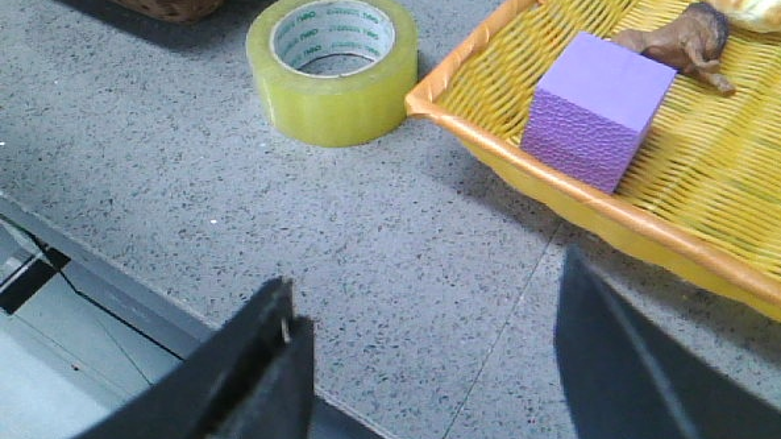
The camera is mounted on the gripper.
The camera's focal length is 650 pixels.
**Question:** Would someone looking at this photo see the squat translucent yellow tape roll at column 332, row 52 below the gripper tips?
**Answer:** No.

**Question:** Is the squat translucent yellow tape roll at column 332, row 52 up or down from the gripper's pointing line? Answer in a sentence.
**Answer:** For pointing at the squat translucent yellow tape roll at column 332, row 52, the required vertical shift in the gripper's own frame is down.

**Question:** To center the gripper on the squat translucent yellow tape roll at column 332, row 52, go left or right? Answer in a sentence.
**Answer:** With respect to the fingers, the squat translucent yellow tape roll at column 332, row 52 is located on the left.

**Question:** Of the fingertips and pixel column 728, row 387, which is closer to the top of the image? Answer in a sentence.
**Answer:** The fingertips are nearer the top of the image than pixel column 728, row 387.

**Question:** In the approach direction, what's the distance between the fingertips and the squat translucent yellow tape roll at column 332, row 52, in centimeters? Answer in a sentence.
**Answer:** Depth-wise, along the approach, the squat translucent yellow tape roll at column 332, row 52 lies in front of the fingers by 37.7 cm.

